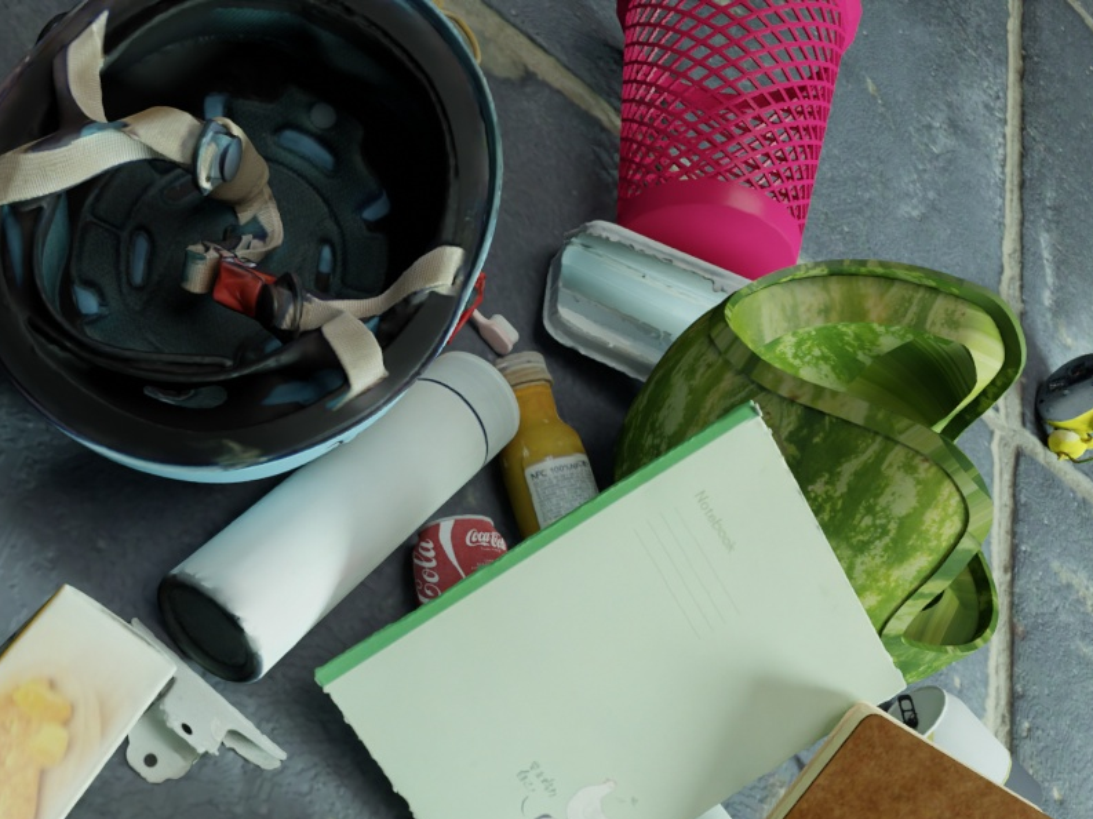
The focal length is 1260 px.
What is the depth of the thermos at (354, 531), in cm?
66.8
